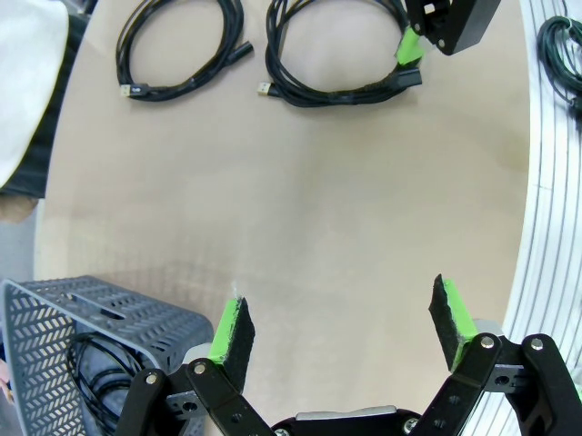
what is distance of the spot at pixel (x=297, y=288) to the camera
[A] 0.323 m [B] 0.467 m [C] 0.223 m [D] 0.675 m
[A]
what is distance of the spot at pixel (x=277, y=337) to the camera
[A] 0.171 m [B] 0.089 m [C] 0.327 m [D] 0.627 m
[C]
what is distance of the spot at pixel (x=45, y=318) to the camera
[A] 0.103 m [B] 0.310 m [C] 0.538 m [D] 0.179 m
[B]
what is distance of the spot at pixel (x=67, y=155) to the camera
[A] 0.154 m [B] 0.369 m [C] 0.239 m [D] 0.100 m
[B]
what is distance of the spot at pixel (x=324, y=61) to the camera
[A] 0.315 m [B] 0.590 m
[A]
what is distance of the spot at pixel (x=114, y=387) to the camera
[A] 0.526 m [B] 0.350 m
[B]
